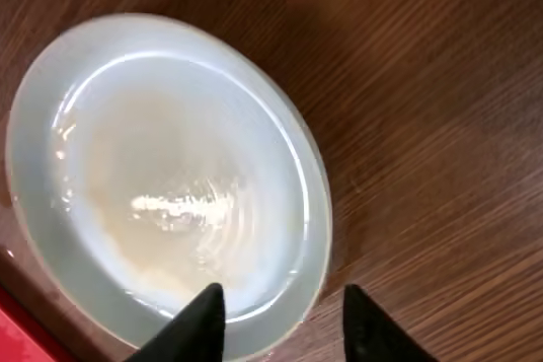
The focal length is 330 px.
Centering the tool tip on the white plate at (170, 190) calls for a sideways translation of 6.4 cm to the left.
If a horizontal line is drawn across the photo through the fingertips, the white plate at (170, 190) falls above it.
